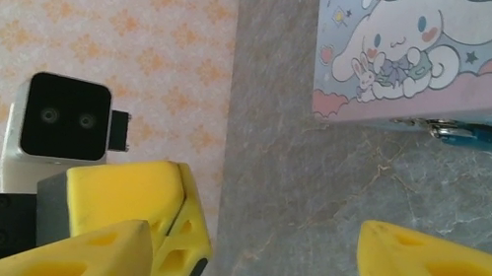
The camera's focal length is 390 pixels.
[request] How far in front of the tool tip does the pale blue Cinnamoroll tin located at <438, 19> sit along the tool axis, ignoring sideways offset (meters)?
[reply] Around 0.113 m to go.
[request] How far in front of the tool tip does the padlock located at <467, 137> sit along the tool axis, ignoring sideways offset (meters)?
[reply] Around 0.112 m to go.
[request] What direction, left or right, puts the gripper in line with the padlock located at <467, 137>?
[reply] For the padlock located at <467, 137>, it's right.
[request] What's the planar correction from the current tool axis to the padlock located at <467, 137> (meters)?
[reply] The in-plane displacement from the gripper axis to the padlock located at <467, 137> amounts to 0.118 m to the right and 0.042 m down.
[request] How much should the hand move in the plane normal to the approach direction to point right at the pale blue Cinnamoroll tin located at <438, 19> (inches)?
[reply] It's 3.5 in to the right and 0.9 in up.
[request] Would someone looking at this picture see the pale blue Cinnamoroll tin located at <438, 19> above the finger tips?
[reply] Yes.
